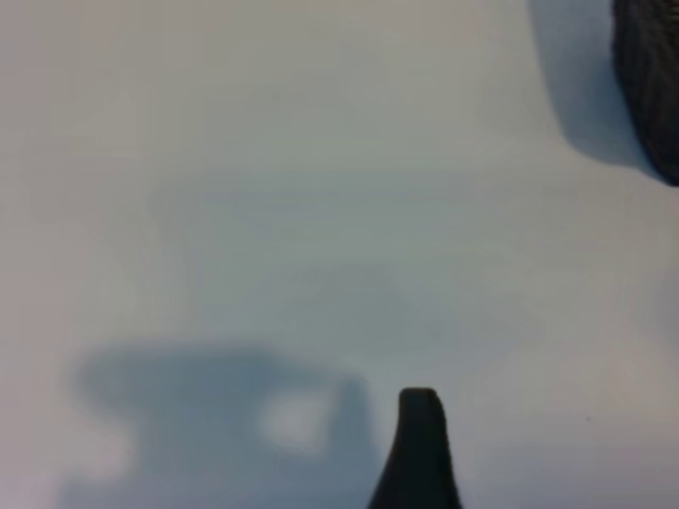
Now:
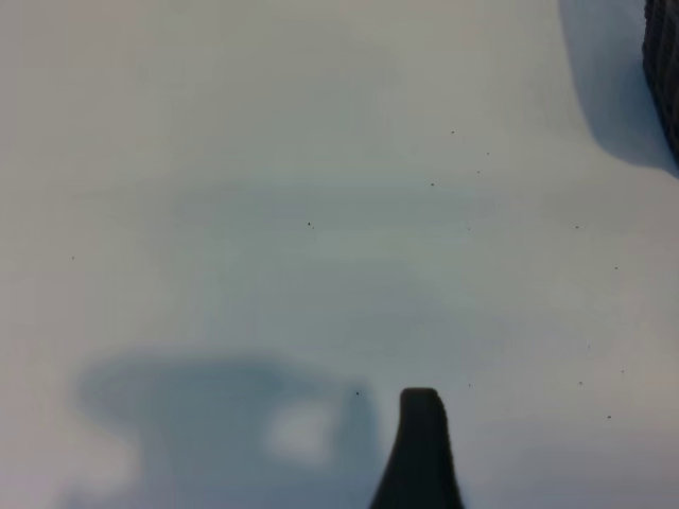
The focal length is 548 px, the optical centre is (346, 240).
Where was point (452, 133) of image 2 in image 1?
[431, 136]
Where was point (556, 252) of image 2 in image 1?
[534, 248]
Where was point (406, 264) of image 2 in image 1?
[392, 266]
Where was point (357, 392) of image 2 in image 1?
[350, 392]
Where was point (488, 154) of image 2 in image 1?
[466, 156]
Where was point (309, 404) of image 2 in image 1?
[305, 406]
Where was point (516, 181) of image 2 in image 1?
[494, 181]
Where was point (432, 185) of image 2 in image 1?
[414, 188]
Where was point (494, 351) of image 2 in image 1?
[480, 346]
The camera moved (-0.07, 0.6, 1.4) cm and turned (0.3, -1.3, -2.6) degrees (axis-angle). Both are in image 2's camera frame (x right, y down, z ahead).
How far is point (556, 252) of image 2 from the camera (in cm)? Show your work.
Same point in image 1: (534, 248)
Lens distortion: small
With the camera's turn undone = (534, 248) rotated by (-0.3, 1.3, 2.6) degrees = (547, 260)
Shift in x = 547 - 556 = -9 px, too small to triangulate
Depth: about 38.8 cm
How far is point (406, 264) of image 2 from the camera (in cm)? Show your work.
Same point in image 1: (392, 266)
Lens distortion: small
With the camera's turn undone = (392, 266) rotated by (-0.3, 1.3, 2.6) degrees = (403, 271)
Shift in y = 271 - 264 = 7 px, too small to triangulate
Depth: about 38.7 cm
